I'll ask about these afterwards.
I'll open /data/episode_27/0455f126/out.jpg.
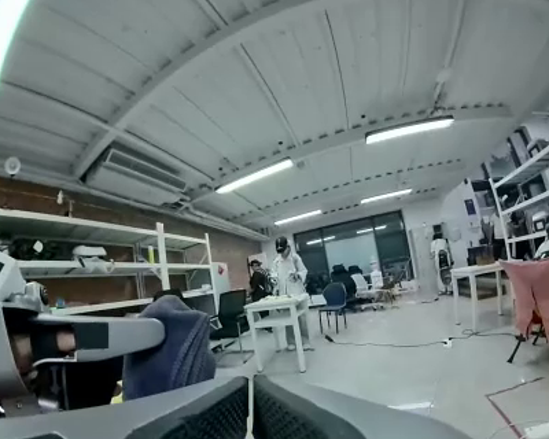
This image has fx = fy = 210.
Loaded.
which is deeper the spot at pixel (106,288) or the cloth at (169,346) The spot at pixel (106,288).
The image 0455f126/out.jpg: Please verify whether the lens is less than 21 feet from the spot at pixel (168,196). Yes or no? Yes.
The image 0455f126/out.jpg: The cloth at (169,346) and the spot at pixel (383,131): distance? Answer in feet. Approximately 10.3 feet.
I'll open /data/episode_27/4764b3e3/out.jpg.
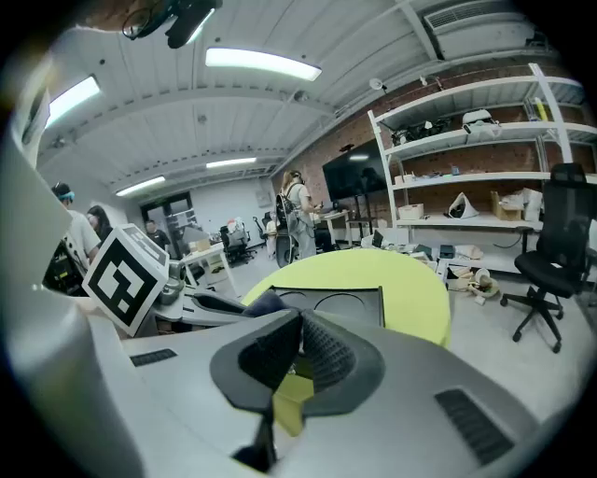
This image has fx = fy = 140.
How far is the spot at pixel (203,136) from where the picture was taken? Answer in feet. Approximately 7.1 feet.
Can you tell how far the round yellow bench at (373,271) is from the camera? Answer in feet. Approximately 1.5 feet.
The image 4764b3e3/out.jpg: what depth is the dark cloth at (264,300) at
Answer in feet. Approximately 0.6 feet.
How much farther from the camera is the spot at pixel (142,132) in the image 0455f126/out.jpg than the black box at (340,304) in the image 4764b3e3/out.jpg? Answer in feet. 6.7 feet.
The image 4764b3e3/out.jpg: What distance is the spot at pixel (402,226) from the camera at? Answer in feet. Approximately 6.6 feet.
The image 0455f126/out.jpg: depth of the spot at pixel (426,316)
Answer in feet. Approximately 10.2 feet.
